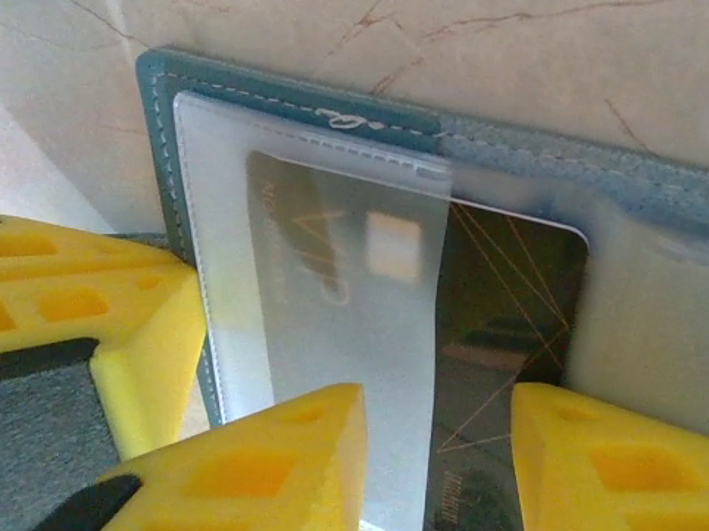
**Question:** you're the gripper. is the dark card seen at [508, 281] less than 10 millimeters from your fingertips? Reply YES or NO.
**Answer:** NO

